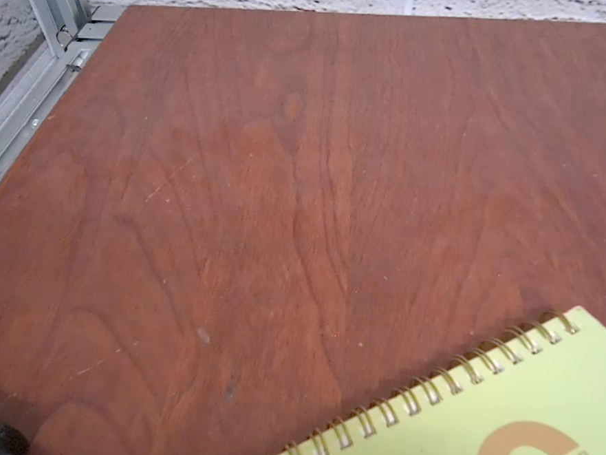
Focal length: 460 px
From the lens, the spot at pixel (463, 71) is about 32.0 cm away.
The distance from the camera to the spot at pixel (223, 345) is 19.0 cm.
Going straight from the spot at pixel (65, 293) to the spot at pixel (110, 98) covers 16.3 cm.
Measured from the camera, the spot at pixel (421, 79) is 31.6 cm away.
In camera coordinates, the spot at pixel (110, 98) has a depth of 33.2 cm.
The spot at pixel (65, 293) lies at roughly 21.5 cm from the camera.
The spot at pixel (252, 297) lies at roughly 20.6 cm from the camera.
The spot at pixel (263, 411) lies at roughly 16.8 cm from the camera.
